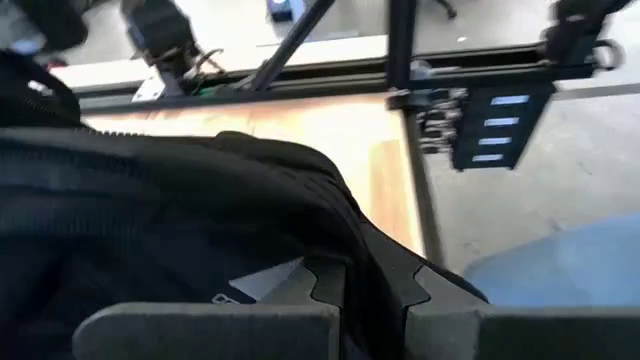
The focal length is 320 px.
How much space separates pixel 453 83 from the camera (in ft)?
1.666

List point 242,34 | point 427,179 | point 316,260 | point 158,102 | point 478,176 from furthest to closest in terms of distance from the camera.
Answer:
point 242,34, point 478,176, point 158,102, point 427,179, point 316,260

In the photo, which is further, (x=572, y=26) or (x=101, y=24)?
(x=101, y=24)

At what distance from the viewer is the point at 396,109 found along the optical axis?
50.0 cm

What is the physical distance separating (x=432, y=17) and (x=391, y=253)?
103.15 inches

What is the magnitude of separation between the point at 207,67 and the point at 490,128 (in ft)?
1.728

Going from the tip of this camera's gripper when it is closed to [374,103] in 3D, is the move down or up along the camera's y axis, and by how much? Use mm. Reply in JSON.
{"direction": "up", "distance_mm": 146}

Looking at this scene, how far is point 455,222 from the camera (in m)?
1.257

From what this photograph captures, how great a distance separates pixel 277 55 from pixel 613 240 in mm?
560

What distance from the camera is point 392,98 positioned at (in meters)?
0.507

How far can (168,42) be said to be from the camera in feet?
1.552

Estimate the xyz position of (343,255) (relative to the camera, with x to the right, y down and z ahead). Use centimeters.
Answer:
(0.5, 1.8, 8.1)

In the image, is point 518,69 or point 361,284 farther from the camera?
point 518,69

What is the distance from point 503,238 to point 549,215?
8.58 inches

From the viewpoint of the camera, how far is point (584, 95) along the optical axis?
1622 millimetres

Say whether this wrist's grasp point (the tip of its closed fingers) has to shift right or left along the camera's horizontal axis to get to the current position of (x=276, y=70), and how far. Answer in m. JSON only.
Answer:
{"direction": "left", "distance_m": 0.082}

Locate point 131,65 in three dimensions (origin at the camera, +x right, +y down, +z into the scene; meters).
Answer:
(-0.413, -0.254, 0.694)

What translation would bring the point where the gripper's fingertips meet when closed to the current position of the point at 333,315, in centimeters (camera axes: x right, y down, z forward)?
(-0.9, -0.5, -7.5)

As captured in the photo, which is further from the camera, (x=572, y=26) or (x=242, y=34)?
(x=242, y=34)

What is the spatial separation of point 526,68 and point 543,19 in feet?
7.048

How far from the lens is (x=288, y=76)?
565mm

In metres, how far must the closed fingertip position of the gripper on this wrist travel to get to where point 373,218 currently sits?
0.278

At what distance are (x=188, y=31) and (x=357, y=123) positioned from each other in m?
0.291

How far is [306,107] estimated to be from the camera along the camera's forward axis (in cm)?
53.1

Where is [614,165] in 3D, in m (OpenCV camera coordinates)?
(1.217, -0.073, 1.333)

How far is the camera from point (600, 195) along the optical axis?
125.6 centimetres

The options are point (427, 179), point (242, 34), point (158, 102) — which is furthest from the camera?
point (242, 34)
